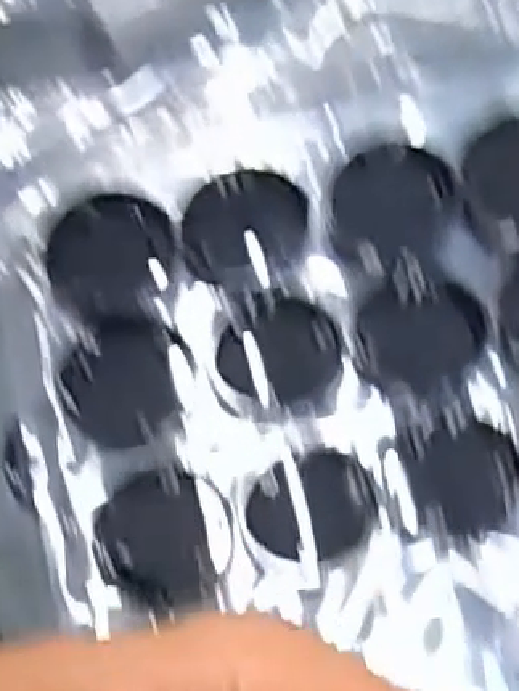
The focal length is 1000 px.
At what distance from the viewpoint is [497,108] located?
244 millimetres

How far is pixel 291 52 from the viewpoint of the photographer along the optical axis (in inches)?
10.37

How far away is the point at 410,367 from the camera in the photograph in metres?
0.228

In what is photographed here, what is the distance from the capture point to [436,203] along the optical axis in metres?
0.238

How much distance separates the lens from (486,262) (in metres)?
0.235

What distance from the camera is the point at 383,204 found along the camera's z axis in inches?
9.35

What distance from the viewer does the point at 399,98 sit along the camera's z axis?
248mm

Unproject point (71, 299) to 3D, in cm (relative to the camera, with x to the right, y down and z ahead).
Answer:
(-4.3, -1.0, 23.1)

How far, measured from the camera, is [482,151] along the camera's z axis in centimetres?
24.2

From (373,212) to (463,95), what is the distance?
37 mm

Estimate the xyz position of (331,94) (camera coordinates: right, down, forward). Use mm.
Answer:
(18, -61, 254)

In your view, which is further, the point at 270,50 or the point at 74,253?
the point at 270,50

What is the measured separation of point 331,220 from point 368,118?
0.028 m

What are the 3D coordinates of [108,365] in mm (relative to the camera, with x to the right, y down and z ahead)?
(-34, 5, 227)

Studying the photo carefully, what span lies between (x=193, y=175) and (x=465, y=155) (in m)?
0.064

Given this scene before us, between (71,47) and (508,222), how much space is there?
11.5 cm

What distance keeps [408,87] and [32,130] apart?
0.092 metres

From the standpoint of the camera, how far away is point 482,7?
0.274 metres

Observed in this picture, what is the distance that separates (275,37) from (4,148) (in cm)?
7.4
